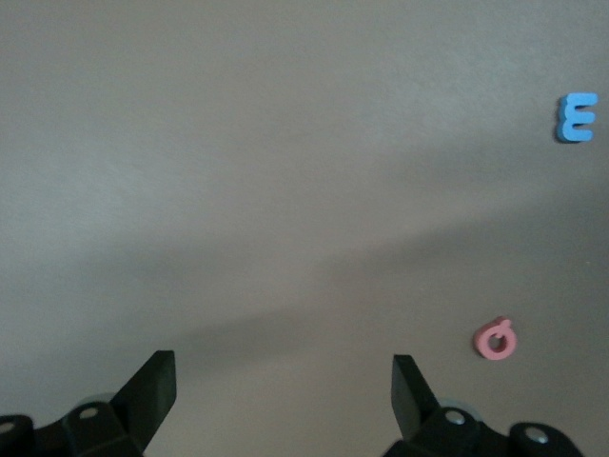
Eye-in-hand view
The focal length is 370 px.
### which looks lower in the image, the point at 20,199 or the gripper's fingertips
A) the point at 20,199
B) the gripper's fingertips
B

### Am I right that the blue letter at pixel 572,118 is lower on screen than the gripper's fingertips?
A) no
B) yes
A

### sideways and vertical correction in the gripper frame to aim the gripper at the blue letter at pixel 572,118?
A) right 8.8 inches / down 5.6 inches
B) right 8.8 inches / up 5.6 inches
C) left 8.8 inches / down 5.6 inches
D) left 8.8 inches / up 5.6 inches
B

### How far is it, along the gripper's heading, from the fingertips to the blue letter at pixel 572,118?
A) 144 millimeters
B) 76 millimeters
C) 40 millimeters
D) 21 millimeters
A

